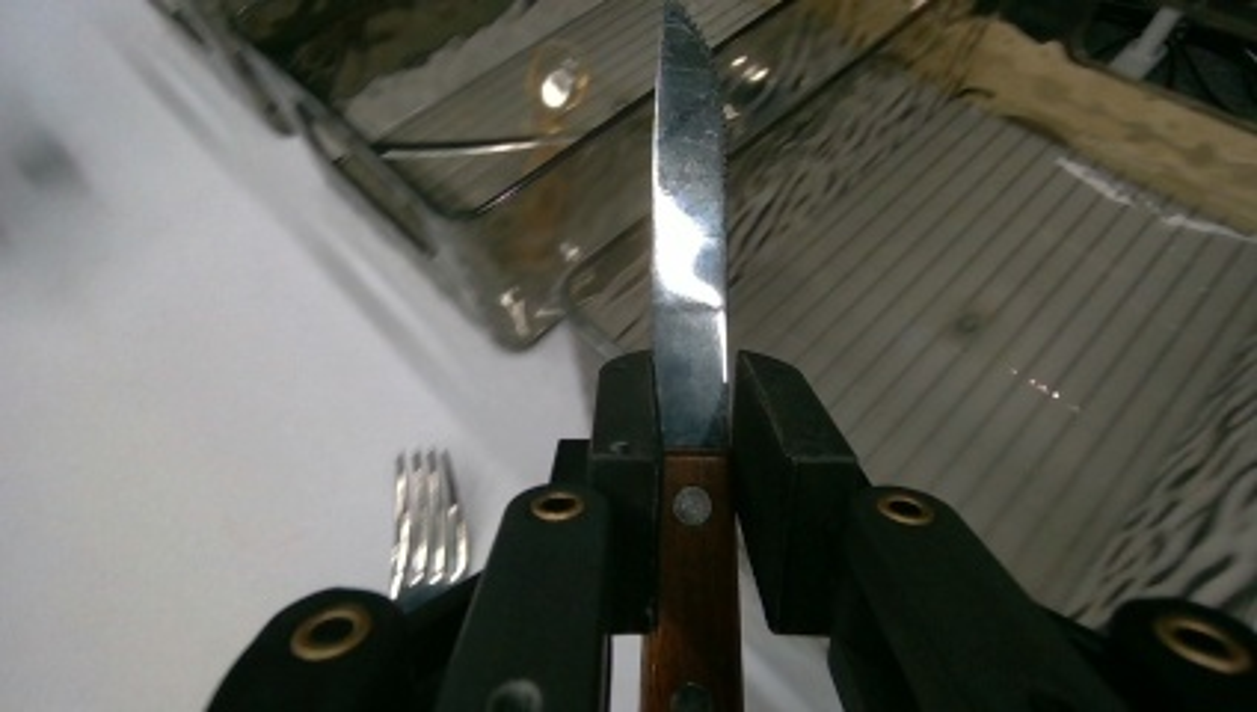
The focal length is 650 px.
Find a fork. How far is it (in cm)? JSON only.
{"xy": [431, 526], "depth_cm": 21.4}
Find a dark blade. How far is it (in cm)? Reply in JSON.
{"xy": [686, 268], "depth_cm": 10.0}
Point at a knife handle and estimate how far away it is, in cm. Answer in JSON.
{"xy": [692, 645], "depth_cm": 7.7}
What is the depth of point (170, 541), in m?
0.22
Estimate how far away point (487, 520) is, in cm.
21.4
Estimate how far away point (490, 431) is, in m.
0.23
